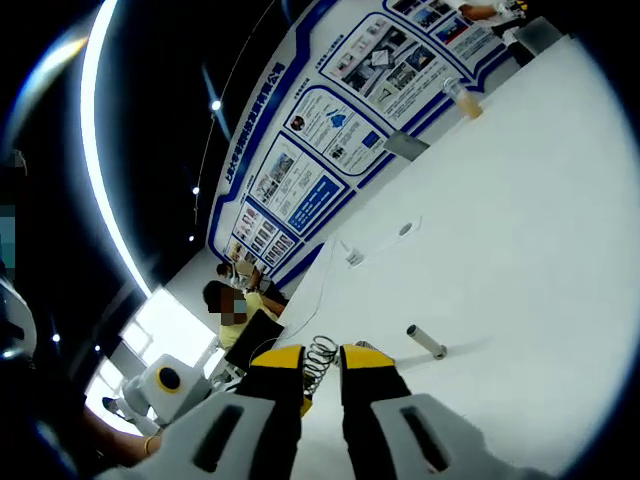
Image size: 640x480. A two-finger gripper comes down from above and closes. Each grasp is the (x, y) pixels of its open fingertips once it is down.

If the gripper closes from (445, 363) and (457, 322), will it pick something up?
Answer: No

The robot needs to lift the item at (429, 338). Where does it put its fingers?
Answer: [[418, 351], [438, 334]]

